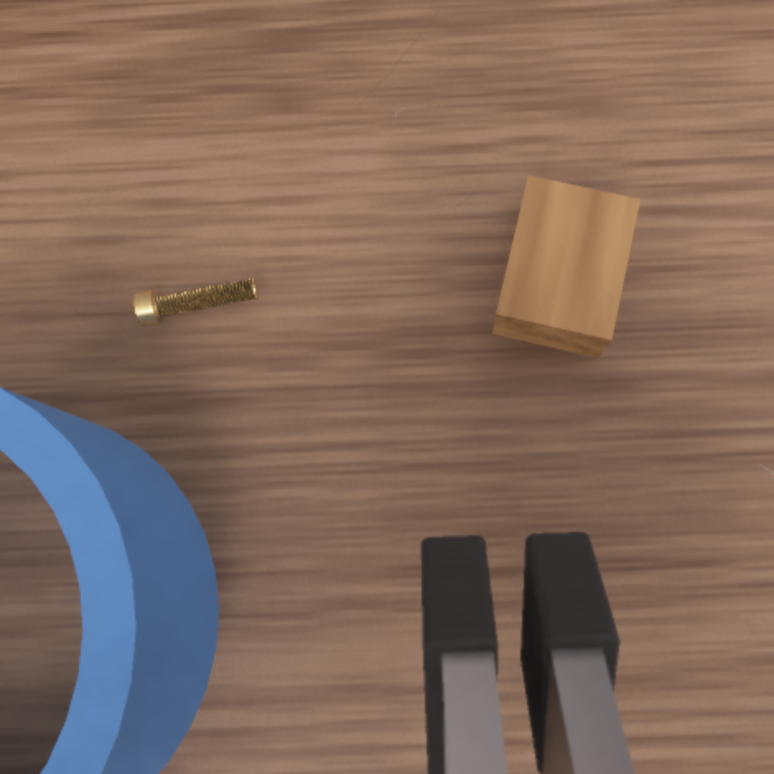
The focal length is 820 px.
Input: How far to go forward till I'm level with the block at pixel [567, 267]?
Output: 7.9 centimeters.
Input: Does the end effector have to travel left to line up with the block at pixel [567, 267]? (Y/N)
Output: N.
Input: How far does the hand have to reach forward to get level with the bolt at pixel [190, 300]?
Output: 8.6 centimeters.
Input: Which way is the bolt at pixel [190, 300] from the gripper, left or right?
Output: Left.
Input: Tell me whether the roll of tape at pixel [116, 557] is left or right of the end effector.
Output: Left.
Input: Does point [33, 336] lie closer than 7 centimeters to the tips of the claw? (Y/N)
Output: N.
Input: Teleop check: in the wrist view, should I jog up or down to line up with the block at pixel [567, 267], and how far?
Output: 1.8 centimeters up.
Input: How far does the arm still need to advance before the fingertips are even with the roll of tape at pixel [116, 557]?
Output: 1.8 centimeters.
